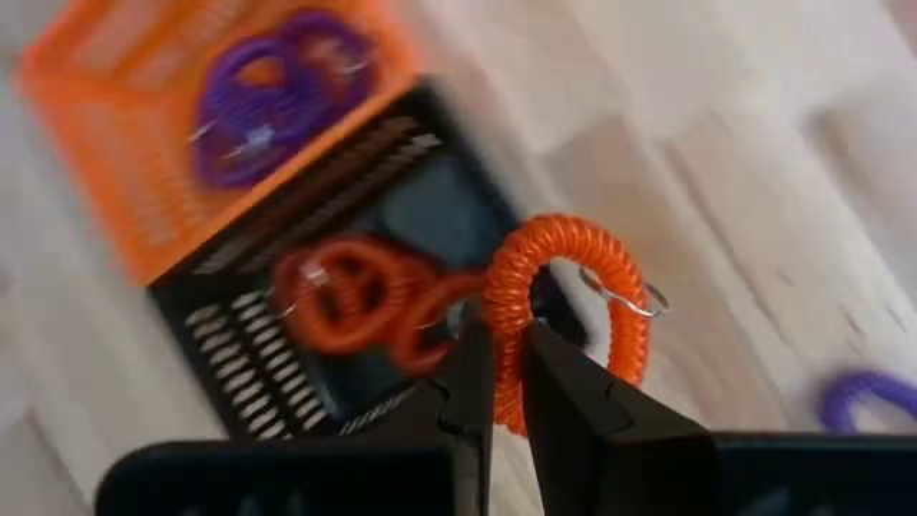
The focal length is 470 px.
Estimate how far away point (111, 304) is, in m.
0.280
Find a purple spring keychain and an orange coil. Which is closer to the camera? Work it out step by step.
Purple spring keychain: pixel (260, 119), depth ≈ 20.9 cm
Orange coil: pixel (555, 235), depth ≈ 10.7 cm
Compare the depths: 10.7 < 20.9
Closer to the camera: orange coil
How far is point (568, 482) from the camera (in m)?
0.071
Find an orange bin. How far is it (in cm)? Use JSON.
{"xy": [116, 65], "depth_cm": 21.9}
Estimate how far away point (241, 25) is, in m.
0.227
